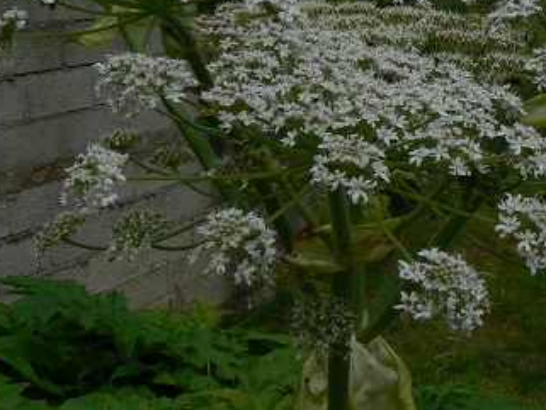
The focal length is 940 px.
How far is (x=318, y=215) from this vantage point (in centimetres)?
248

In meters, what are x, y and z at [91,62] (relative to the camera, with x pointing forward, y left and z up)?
(6.48, 1.22, 0.97)

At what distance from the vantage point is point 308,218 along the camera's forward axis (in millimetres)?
2343

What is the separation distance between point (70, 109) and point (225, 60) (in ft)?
14.1

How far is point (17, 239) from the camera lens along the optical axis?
599 cm

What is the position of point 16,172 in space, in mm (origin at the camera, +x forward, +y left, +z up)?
(5932, 1568, 199)

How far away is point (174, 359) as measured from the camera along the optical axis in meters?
3.77

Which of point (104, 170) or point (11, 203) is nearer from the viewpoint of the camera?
point (104, 170)

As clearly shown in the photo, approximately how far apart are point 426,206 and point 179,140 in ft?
18.7

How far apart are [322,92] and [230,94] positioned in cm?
20

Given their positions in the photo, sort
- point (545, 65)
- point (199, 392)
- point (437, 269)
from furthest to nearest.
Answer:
point (199, 392), point (545, 65), point (437, 269)

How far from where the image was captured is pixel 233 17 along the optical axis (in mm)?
2671

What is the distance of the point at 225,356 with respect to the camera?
144 inches

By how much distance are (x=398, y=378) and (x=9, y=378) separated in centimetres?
140

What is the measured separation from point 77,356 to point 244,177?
1.76 metres

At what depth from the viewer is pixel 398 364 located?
252 centimetres

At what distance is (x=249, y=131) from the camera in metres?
2.01

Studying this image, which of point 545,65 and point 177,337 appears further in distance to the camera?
point 177,337

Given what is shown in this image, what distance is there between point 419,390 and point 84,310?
4.26ft

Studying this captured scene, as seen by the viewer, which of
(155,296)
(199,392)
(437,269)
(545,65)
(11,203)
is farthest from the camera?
(155,296)

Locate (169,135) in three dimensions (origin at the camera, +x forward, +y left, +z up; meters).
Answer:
(7.52, 0.81, 0.55)

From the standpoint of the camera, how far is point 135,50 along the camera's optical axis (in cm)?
263
